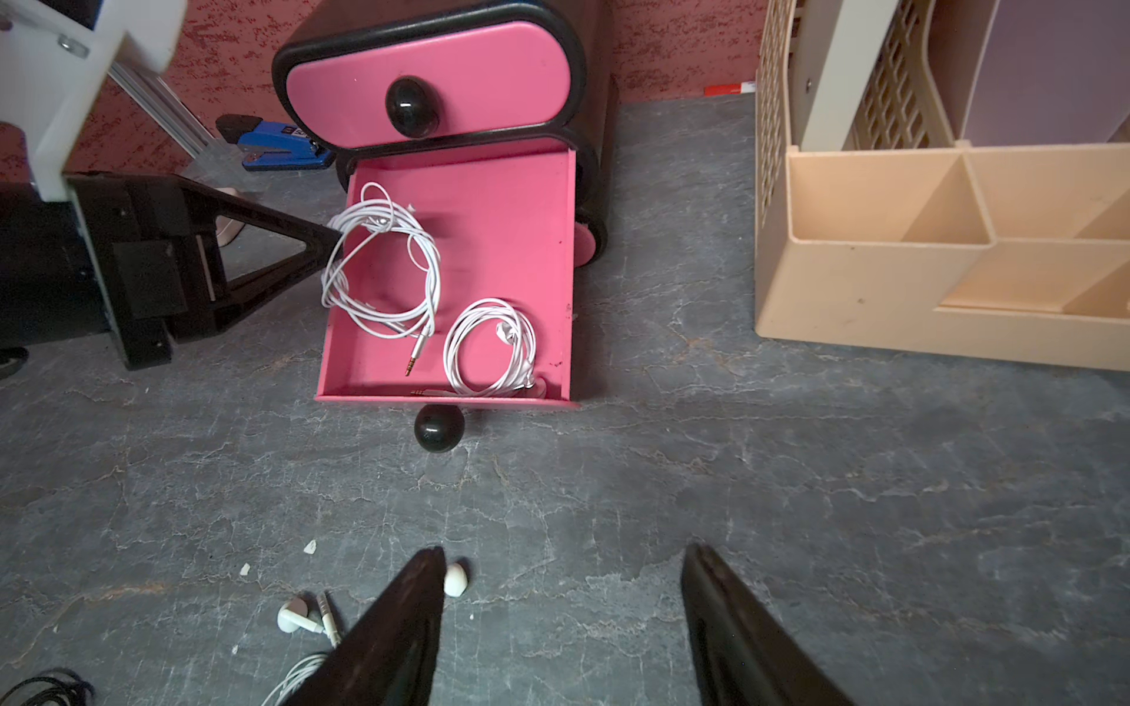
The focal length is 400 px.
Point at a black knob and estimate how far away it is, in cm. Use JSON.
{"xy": [409, 99], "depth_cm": 21.9}
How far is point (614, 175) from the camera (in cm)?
39.8
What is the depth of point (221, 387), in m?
0.364
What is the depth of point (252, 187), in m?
0.537
